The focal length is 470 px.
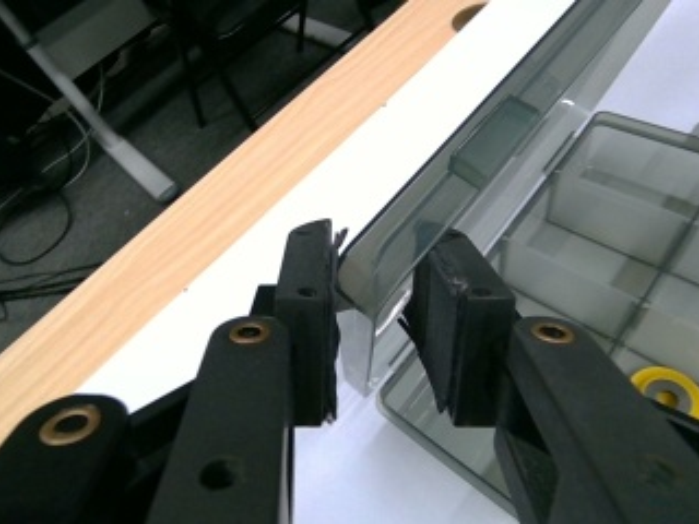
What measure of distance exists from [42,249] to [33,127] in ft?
1.75

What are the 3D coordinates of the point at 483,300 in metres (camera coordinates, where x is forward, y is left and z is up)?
(0.081, -0.023, -0.006)

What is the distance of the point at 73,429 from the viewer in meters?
0.06

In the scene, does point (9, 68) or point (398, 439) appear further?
point (9, 68)

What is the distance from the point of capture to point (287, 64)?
1.56 meters

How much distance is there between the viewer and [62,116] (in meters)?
1.63

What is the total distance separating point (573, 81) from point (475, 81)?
253 millimetres

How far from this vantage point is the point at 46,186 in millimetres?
1454

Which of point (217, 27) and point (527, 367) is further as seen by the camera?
point (217, 27)

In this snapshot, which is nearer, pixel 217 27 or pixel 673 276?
pixel 673 276

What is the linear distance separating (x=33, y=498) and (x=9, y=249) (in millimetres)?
1643

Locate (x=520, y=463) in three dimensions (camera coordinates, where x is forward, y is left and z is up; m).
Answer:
(0.076, -0.027, -0.032)

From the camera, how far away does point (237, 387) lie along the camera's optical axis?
6.2 centimetres

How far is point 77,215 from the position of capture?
4.555 feet

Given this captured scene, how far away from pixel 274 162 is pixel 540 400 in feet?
1.14

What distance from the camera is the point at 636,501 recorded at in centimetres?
4.7

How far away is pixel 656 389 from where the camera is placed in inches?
8.23
